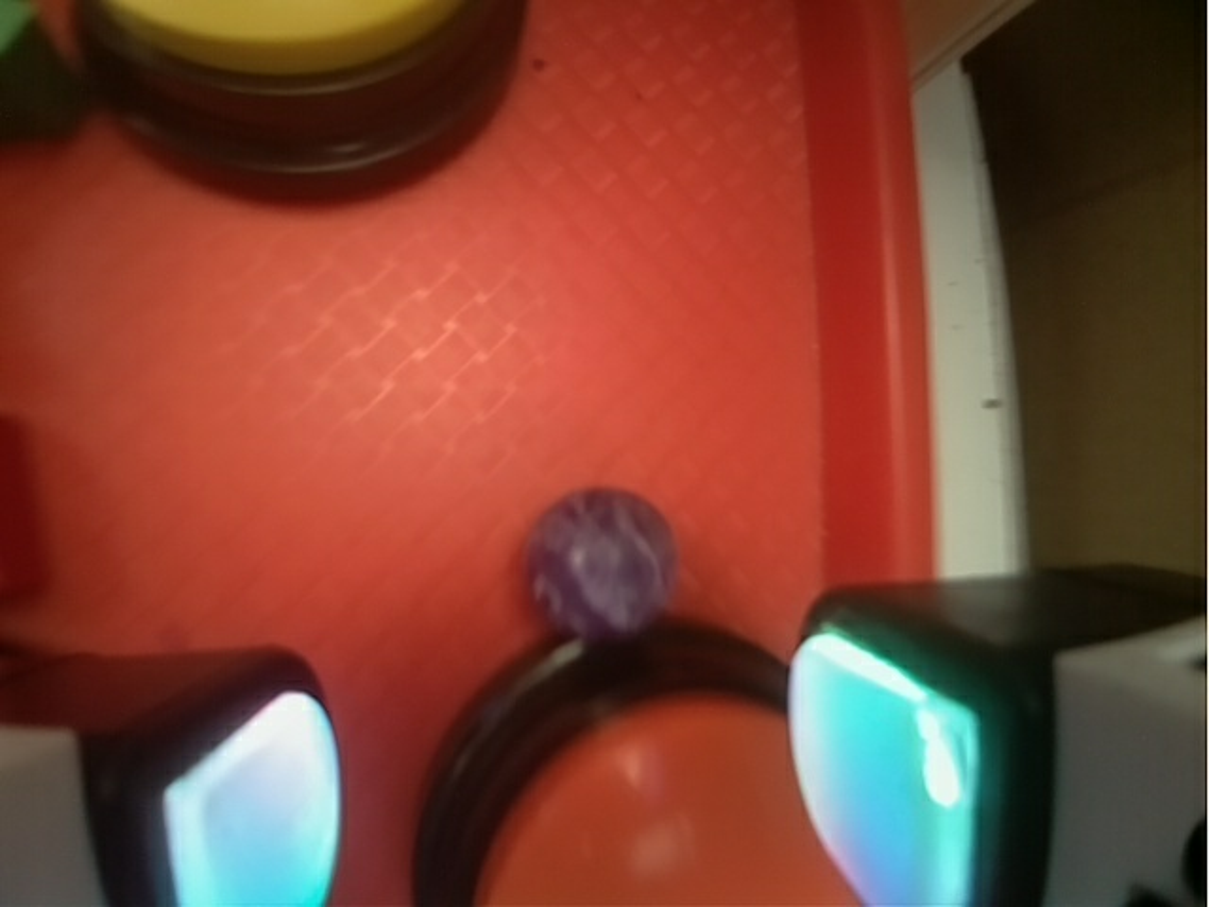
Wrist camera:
1. Depth to the ball, please. Roughly is fine.
0.10 m
2. Does a 0.035 m opening suffice to grasp the ball across its width?
yep
